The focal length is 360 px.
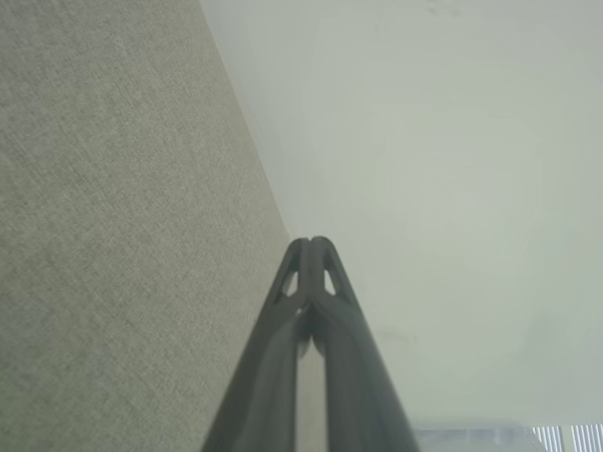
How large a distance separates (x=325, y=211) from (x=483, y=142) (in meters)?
0.31

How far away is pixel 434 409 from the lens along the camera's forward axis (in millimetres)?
1091

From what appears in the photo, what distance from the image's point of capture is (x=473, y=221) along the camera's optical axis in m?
0.68

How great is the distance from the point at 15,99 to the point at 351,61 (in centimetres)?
47.4

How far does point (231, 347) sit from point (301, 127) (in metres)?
0.42

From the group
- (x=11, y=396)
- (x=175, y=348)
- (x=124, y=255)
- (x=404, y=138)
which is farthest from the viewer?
(x=404, y=138)

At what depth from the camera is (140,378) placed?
19.6 centimetres

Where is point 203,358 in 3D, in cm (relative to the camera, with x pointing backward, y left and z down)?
(-25.0, 6.7, 9.0)

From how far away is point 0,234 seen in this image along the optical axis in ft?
0.46

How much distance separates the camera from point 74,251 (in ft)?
0.56

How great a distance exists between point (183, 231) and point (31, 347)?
0.12 metres

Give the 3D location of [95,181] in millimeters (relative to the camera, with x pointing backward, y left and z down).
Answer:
(-186, 104, -23)

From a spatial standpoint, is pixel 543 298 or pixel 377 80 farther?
pixel 543 298

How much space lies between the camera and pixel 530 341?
855 millimetres

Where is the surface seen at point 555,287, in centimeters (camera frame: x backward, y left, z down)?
(-74.4, -55.1, 13.5)

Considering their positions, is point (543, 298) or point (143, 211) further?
point (543, 298)

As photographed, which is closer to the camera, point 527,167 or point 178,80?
point 178,80

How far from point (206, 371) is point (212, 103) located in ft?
0.72

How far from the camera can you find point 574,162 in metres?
0.58

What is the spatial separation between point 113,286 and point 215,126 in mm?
177

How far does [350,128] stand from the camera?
598 mm

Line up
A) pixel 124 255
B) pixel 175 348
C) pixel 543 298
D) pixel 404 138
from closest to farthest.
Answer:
pixel 124 255, pixel 175 348, pixel 404 138, pixel 543 298

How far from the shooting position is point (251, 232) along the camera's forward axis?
0.35 meters
